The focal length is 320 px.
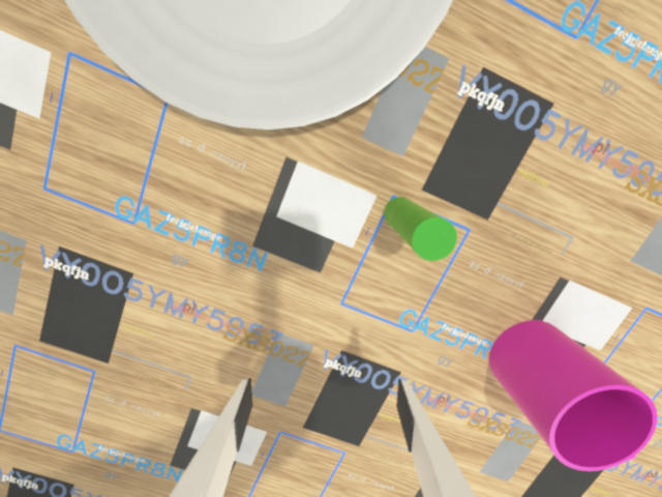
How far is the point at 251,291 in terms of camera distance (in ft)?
0.895

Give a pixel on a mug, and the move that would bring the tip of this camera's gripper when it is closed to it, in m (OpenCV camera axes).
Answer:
(562,380), offset (0.161, 0.018, 0.059)

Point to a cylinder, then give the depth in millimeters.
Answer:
[421, 229], 170 millimeters

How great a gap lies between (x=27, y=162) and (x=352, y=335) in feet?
0.941

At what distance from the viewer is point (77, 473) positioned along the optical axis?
32.5cm

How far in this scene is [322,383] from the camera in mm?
300

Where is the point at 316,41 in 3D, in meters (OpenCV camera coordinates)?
(-0.010, -0.138, 0.217)

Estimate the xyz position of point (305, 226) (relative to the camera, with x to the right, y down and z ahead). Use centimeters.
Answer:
(-2.0, -1.8, 25.8)

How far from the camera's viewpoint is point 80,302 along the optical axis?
0.273 metres

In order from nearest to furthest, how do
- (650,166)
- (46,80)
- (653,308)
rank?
(46,80)
(650,166)
(653,308)

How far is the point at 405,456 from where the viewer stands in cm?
32.5

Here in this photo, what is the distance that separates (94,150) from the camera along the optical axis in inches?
9.43

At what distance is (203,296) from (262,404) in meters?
0.119

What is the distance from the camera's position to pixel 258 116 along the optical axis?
0.711 ft

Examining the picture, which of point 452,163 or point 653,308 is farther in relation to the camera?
point 653,308

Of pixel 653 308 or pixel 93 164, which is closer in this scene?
pixel 93 164

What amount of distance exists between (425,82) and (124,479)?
0.459 m

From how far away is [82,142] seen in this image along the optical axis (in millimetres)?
238

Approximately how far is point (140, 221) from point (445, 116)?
0.246m
